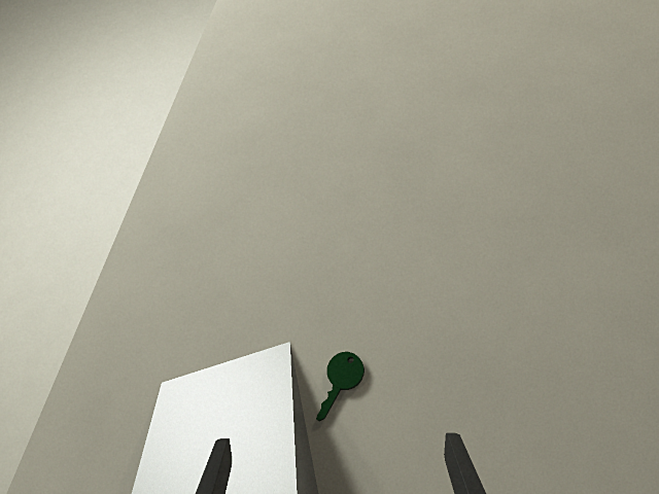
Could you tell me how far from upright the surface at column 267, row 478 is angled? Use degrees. Roughly 66°
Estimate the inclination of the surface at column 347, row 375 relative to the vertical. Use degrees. Roughly 90°
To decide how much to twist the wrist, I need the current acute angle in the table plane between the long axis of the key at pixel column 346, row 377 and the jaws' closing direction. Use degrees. Roughly 76°
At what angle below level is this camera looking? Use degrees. Roughly 55°
